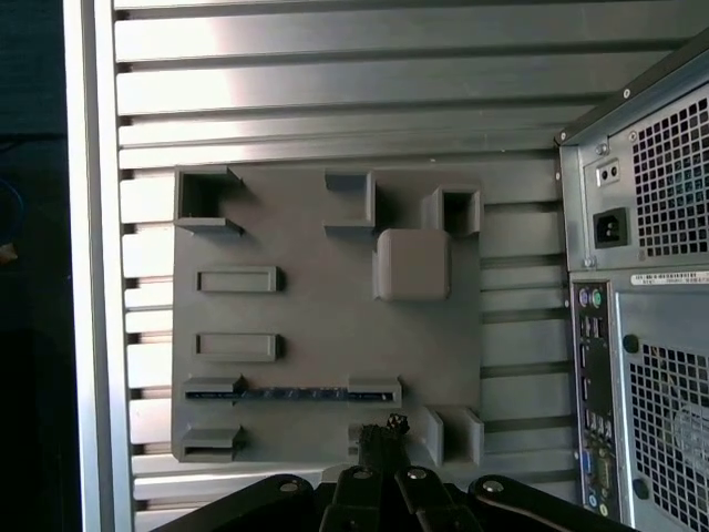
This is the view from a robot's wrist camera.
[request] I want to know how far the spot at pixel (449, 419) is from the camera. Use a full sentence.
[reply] The distance between the lens and the spot at pixel (449, 419) is 30.6 cm.
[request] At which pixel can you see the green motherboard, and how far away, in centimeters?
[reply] I'd need a view that shows the green motherboard, and this one doesn't.
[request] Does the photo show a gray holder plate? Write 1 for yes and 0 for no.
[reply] 1
